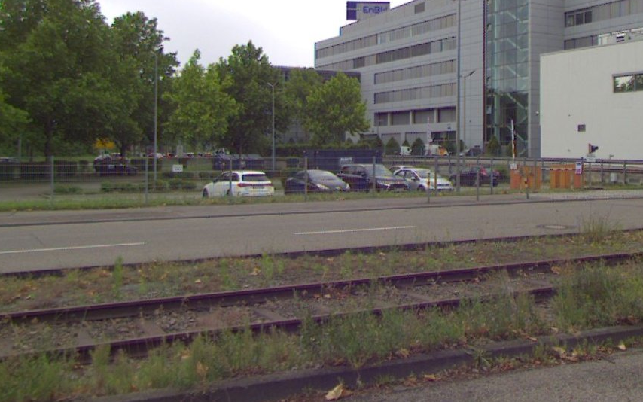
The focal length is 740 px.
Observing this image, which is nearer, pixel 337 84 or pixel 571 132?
pixel 571 132

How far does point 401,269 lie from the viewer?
30.6ft

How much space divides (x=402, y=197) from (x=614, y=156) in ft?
111

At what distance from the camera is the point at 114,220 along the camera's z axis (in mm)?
16652

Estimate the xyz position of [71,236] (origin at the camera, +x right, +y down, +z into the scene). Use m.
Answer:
(-4.54, 0.59, 13.74)

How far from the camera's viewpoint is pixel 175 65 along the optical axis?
7596 centimetres

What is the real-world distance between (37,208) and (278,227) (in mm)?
7147

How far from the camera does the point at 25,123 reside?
2242 inches

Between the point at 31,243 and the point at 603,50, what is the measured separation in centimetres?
5730

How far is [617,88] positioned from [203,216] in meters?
50.8

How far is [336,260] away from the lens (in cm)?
1052

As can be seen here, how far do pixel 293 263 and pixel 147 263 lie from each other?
6.34ft

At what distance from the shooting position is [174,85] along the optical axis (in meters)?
73.7

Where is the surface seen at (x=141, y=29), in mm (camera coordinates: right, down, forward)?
(-18248, -16809, 75223)

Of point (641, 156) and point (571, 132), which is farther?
point (571, 132)

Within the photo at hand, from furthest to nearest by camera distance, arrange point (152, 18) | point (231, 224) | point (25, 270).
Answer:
point (152, 18) → point (231, 224) → point (25, 270)

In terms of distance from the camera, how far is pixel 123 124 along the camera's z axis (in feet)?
210

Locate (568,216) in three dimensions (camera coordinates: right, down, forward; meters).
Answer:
(5.73, 0.33, 17.04)

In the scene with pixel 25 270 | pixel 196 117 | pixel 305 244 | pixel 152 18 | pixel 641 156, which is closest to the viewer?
pixel 25 270

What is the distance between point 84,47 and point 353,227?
51.8m

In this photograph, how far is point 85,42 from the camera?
60.0 meters

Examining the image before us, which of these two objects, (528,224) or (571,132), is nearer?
(528,224)

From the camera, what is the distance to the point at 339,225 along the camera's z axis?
1529 centimetres
